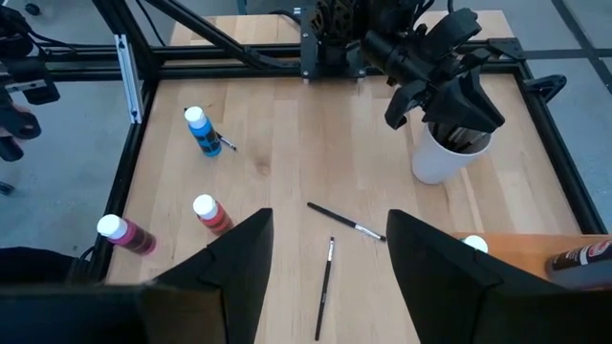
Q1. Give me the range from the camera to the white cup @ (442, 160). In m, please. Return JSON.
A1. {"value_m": 0.422}

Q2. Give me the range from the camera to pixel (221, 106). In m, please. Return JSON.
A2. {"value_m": 0.590}

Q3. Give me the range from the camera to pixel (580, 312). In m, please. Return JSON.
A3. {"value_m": 0.040}

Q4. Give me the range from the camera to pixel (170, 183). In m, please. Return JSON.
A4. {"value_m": 0.516}

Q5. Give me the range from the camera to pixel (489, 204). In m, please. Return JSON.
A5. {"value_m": 0.489}

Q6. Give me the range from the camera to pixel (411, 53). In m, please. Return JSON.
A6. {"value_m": 0.385}

